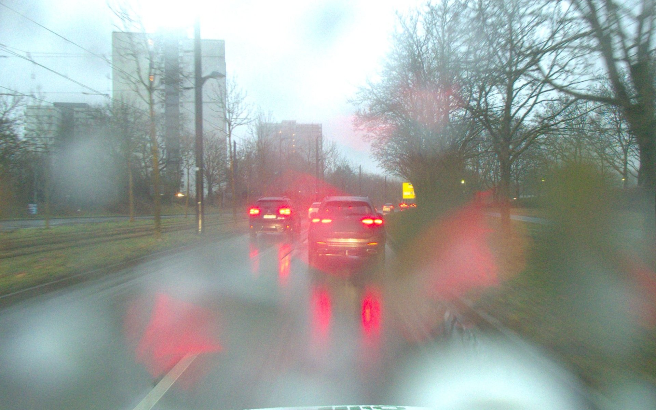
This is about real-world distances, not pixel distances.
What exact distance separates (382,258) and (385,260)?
0.28ft

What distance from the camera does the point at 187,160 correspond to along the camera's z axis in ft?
161

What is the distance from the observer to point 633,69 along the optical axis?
35.6ft

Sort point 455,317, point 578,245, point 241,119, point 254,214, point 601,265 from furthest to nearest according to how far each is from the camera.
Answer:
1. point 241,119
2. point 254,214
3. point 578,245
4. point 601,265
5. point 455,317

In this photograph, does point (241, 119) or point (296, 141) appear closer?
point (241, 119)

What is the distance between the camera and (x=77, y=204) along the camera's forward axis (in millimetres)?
60813

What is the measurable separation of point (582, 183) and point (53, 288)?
62.4 metres

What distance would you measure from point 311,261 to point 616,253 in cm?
731

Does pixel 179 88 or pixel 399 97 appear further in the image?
pixel 399 97

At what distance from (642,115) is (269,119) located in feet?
98.1

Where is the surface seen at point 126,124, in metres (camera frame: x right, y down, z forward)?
(-14.28, -5.10, 38.07)

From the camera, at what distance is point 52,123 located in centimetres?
2840

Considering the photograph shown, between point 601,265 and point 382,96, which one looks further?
point 382,96

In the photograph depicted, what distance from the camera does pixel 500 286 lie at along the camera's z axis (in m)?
8.74

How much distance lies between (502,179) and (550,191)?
150 ft

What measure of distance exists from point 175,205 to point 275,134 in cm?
4258

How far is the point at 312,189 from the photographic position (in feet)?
40.9

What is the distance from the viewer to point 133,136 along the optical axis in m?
37.7

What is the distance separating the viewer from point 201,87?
72.0 feet

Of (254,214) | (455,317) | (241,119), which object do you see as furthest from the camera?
(241,119)

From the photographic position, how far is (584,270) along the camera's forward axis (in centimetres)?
1008

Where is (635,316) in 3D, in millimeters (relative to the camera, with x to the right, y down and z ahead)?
(3333, 1207, 6079)

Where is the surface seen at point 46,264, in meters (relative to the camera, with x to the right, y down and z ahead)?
(-6.20, 1.30, 11.90)
